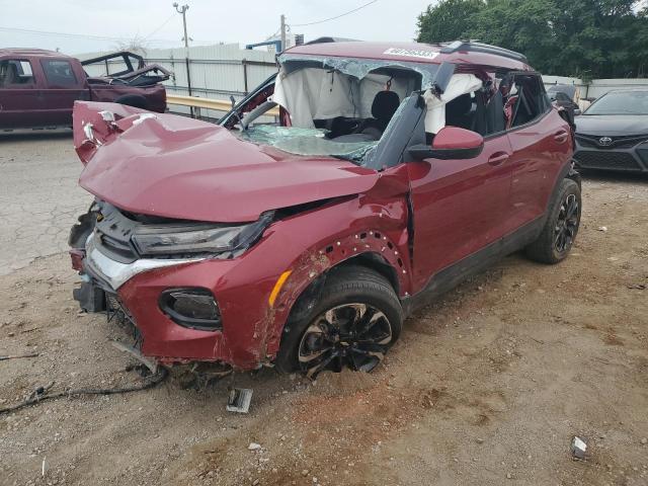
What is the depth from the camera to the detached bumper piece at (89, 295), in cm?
260.0
